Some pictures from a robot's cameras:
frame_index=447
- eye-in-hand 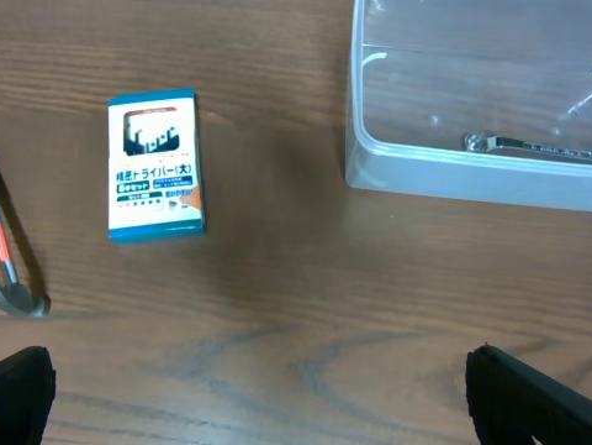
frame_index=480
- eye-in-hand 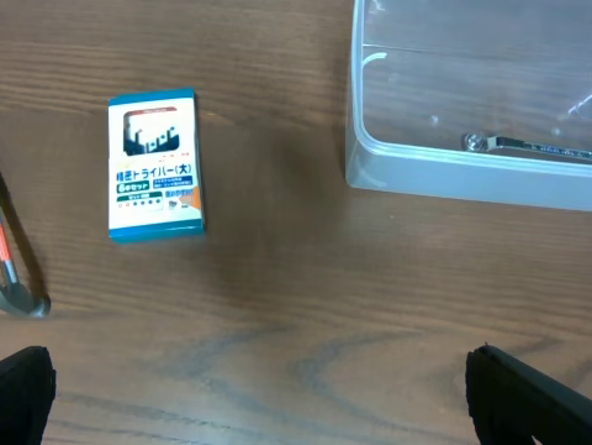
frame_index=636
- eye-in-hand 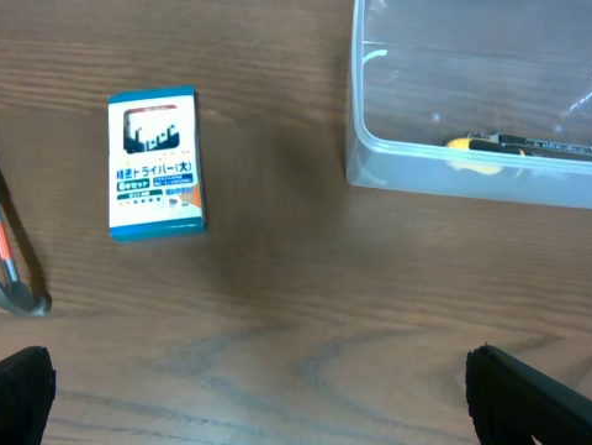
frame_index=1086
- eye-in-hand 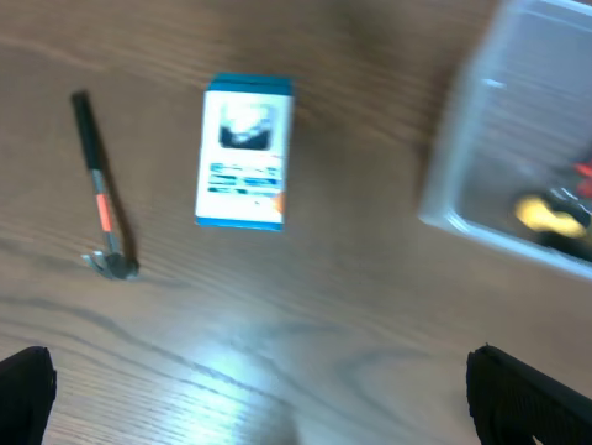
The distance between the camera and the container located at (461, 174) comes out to 39.1cm.
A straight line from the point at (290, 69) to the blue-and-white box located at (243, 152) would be 10.0cm long.
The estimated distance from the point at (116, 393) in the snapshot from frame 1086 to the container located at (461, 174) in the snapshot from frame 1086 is 38.6cm.
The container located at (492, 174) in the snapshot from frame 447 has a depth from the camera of 29.6cm.
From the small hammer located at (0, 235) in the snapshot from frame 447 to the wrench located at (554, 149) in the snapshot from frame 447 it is 49.6cm.
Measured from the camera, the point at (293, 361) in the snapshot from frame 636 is 31.6cm away.
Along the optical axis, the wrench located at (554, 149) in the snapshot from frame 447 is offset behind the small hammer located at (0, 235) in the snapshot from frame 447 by 9.3cm.
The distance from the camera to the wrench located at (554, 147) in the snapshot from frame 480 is 39.4cm.
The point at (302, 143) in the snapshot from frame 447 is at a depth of 37.6cm.
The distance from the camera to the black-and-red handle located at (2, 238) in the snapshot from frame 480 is 30.0cm.
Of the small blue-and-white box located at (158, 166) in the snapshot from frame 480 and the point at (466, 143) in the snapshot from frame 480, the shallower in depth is the small blue-and-white box located at (158, 166) in the snapshot from frame 480.
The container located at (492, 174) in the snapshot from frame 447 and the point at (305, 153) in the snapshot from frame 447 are 15.7cm apart.
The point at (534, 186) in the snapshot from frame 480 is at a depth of 32.0cm.
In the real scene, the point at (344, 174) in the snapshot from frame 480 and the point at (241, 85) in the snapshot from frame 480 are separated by 13.6cm, point to point.
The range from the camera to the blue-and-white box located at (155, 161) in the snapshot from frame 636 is 33.6cm.
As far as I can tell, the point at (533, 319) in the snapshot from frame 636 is 34.0cm from the camera.
